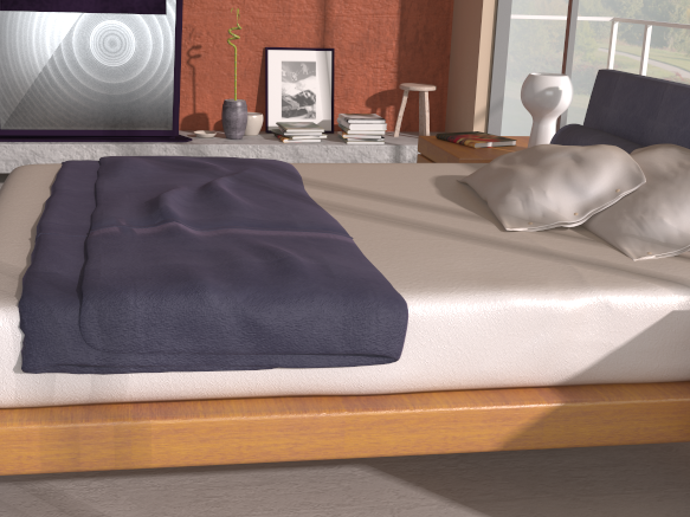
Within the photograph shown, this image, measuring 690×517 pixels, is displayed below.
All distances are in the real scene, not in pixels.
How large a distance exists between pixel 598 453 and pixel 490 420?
2.04ft

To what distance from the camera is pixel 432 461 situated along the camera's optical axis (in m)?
2.92

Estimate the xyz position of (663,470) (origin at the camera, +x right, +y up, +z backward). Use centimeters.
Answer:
(88, -59, -294)

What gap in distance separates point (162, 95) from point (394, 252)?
3839mm

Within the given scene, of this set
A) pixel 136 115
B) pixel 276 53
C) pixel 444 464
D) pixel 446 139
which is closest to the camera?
pixel 444 464

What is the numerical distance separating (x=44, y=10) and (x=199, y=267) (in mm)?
4145

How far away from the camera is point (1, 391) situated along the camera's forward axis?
234 cm

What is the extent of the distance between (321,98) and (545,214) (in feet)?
12.9

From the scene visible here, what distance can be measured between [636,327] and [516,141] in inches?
96.8

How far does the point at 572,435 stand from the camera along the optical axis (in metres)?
2.61

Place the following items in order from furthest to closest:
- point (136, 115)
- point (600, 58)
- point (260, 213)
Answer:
1. point (600, 58)
2. point (136, 115)
3. point (260, 213)

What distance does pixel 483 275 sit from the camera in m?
2.70

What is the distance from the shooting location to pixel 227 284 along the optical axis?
2.42 metres

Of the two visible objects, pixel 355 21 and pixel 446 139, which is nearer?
pixel 446 139

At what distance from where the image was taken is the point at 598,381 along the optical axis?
2678 millimetres

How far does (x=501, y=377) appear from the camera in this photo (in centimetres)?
261

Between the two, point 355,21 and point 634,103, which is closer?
point 634,103

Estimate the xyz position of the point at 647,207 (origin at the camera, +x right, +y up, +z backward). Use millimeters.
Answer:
(872, 146, -3070)

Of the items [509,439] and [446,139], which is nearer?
[509,439]

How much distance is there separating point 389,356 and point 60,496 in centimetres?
92

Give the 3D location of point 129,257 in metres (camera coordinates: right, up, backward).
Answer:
(-0.54, 0.00, -2.60)

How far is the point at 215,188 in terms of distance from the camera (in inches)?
130

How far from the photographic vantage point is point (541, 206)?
10.7 ft
